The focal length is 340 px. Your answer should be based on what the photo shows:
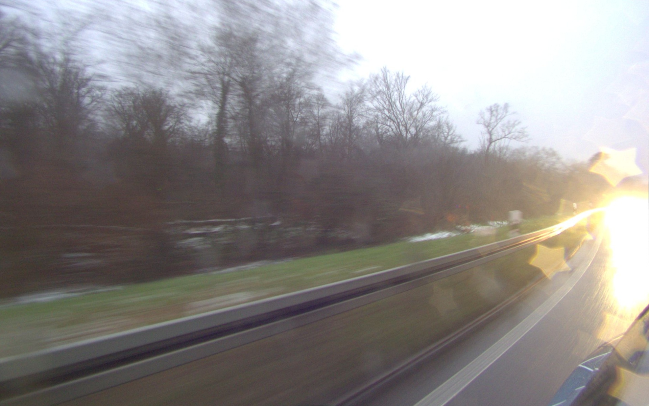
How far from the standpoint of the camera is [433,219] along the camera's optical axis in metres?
19.8

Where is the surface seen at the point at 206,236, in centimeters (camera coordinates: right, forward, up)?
(-356, 1053, -113)

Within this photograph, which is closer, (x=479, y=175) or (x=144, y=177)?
(x=144, y=177)

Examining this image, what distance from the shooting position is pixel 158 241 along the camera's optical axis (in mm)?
8184

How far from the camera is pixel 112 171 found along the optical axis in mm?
8617

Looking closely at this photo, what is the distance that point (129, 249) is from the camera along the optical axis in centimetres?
754

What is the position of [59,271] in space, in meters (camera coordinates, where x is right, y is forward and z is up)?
(-6.23, 8.03, -1.65)

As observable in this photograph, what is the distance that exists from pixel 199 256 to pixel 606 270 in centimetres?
973

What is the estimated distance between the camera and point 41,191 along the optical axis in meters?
8.02

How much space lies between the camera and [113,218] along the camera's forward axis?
26.4 feet

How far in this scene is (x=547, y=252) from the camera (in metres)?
8.61

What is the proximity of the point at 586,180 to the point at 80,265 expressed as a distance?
9171 centimetres

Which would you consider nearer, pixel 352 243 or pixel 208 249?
pixel 208 249

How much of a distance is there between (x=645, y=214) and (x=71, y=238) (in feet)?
123

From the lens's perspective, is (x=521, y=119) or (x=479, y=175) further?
(x=521, y=119)

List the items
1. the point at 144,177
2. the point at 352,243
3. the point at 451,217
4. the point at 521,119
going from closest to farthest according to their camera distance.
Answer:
1. the point at 144,177
2. the point at 352,243
3. the point at 451,217
4. the point at 521,119

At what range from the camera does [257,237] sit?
11708 millimetres

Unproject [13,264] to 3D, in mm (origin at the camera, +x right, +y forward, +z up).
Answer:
(-6516, 7133, -1338)

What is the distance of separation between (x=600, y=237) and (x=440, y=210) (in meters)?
7.56

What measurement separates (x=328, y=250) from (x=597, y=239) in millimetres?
9935

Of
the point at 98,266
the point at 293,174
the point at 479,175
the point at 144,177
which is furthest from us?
the point at 479,175

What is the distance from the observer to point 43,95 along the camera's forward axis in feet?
23.7

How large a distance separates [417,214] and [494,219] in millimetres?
12527
